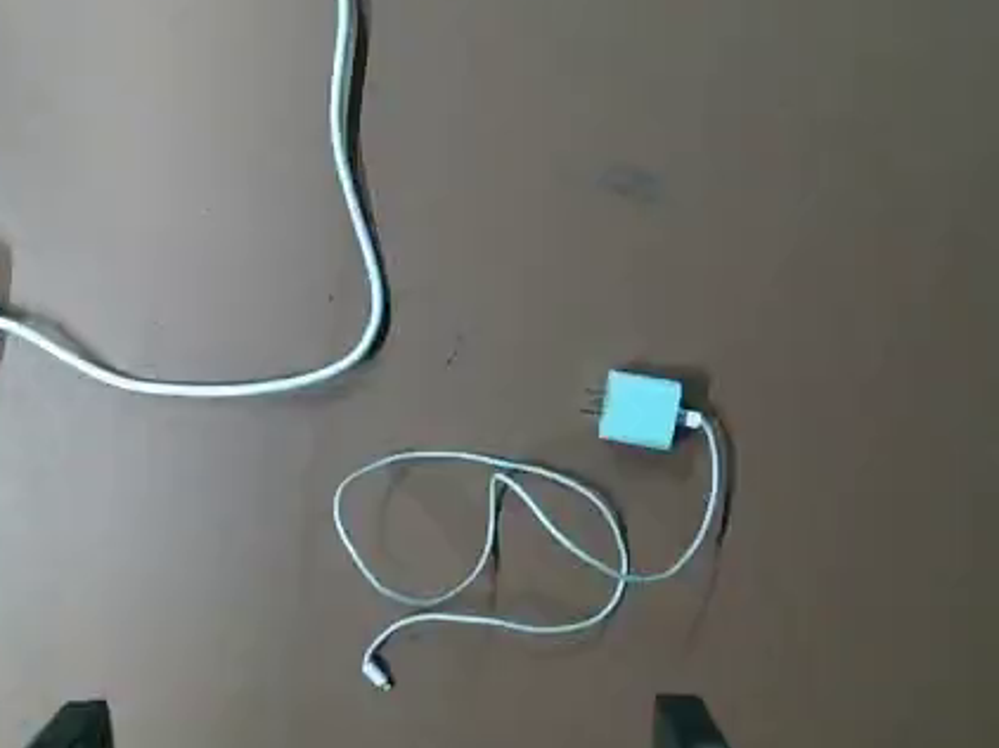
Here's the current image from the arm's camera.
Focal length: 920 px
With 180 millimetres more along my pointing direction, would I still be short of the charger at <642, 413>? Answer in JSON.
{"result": true}
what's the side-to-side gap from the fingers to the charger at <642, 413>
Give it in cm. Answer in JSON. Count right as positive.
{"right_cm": 12.9}
